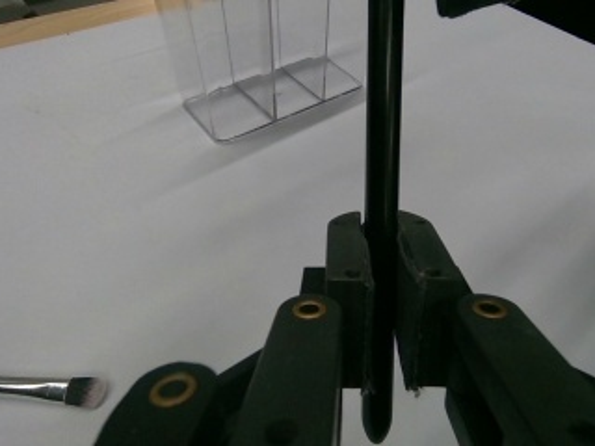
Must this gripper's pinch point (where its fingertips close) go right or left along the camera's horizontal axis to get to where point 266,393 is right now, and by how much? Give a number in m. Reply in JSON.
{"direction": "left", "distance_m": 0.024}

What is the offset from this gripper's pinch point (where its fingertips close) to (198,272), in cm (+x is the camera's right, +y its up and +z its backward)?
(-6.9, -1.7, -9.4)

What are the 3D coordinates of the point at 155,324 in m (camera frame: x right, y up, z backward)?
(-0.064, -0.046, -0.189)

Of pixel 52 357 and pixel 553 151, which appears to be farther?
pixel 553 151

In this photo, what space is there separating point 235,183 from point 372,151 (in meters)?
0.175

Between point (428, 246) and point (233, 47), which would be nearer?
point (428, 246)

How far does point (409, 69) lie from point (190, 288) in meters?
0.250

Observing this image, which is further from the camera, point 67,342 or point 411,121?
point 411,121

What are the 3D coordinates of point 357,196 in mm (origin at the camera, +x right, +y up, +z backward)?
(36, 16, -237)

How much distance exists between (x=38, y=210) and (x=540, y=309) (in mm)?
269

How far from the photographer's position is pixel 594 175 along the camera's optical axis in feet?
0.806

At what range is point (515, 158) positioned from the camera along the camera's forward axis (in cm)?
25.7

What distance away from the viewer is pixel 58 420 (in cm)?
16.4

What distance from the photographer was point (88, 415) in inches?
6.50

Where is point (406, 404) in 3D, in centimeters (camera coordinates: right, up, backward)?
(4.5, -7.5, -16.3)

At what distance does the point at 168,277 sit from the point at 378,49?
6.43 inches

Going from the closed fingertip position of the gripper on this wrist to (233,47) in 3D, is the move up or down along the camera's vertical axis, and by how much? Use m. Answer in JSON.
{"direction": "up", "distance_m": 0.104}

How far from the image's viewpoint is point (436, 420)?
0.518ft

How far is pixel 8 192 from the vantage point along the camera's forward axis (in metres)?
0.242

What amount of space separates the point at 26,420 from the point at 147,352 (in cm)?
4.7

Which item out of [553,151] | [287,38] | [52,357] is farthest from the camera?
[553,151]

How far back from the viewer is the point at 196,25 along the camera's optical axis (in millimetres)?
207

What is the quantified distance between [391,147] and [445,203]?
0.171 m

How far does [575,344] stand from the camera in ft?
0.575

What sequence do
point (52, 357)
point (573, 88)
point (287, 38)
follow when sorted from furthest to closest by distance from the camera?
point (573, 88)
point (287, 38)
point (52, 357)

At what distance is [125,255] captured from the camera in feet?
0.699

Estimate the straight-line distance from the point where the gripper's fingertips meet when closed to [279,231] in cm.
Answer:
11.3
